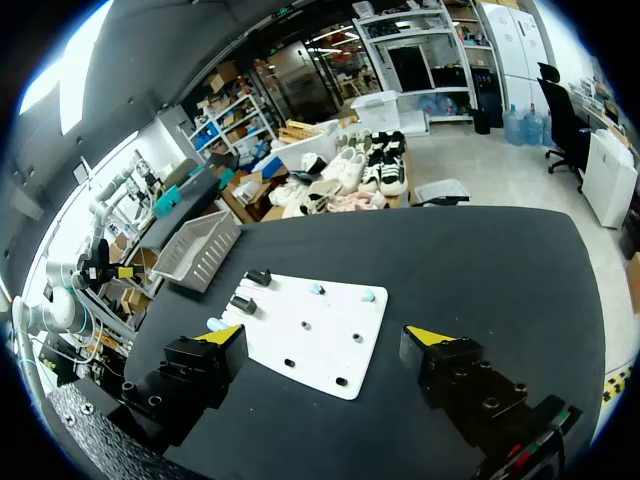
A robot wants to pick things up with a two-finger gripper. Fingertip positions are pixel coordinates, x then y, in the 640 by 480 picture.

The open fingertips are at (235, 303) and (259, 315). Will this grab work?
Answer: Yes

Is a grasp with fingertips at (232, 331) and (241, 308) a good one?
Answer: No

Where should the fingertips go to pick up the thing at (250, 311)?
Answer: [[241, 318], [252, 296]]

